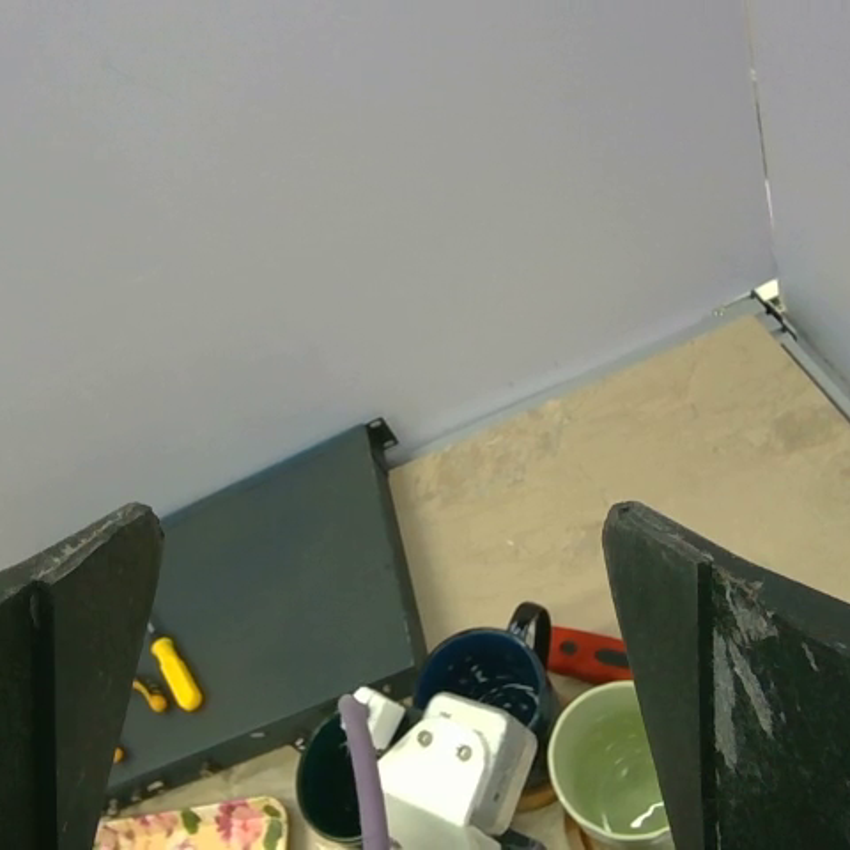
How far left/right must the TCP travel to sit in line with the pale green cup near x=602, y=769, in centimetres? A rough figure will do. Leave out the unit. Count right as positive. 14
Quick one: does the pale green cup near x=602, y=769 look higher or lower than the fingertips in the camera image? lower
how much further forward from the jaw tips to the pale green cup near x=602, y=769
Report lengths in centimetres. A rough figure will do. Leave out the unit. 6
